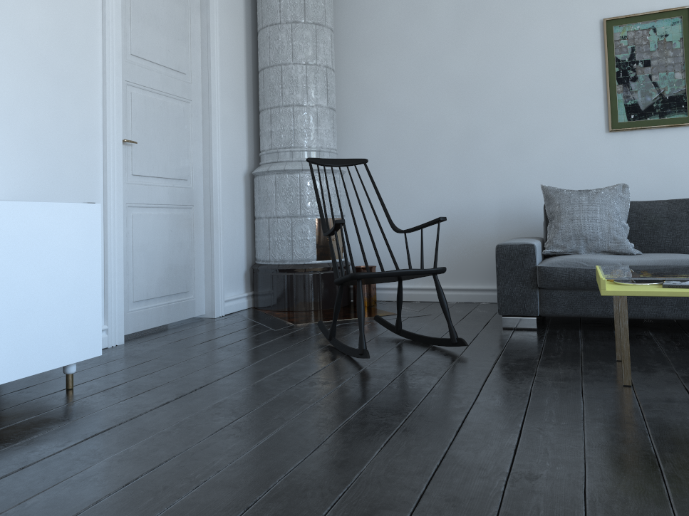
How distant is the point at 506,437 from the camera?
1.86m

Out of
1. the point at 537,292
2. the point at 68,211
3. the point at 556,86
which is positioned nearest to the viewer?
the point at 68,211

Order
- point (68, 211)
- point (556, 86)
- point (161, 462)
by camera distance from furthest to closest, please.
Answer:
point (556, 86) > point (68, 211) > point (161, 462)

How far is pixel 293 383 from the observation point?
253 cm

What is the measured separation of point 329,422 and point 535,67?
346 cm

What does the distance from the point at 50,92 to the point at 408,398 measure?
2.21 metres

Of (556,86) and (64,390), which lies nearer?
(64,390)

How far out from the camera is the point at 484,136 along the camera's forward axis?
4690 mm

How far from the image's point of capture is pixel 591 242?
3821 mm

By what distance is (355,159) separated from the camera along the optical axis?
12.0ft

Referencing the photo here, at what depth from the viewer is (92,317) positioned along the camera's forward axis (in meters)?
2.52

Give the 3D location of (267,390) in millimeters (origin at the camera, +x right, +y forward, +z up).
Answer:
(-292, 2441, -497)

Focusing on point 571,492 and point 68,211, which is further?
point 68,211

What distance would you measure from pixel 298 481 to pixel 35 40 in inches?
96.3

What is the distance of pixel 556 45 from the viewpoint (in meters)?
4.47

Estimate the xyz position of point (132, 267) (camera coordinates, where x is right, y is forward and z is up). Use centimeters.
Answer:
(-123, 366, -6)

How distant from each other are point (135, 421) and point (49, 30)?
2.00m

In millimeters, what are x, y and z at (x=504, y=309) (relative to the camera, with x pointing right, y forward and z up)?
(901, 3591, -284)

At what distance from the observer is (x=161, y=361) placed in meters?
2.99

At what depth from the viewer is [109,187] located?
3337mm

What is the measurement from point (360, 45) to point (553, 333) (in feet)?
9.23

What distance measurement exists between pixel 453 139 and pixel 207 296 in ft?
7.13

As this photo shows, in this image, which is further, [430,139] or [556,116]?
[430,139]
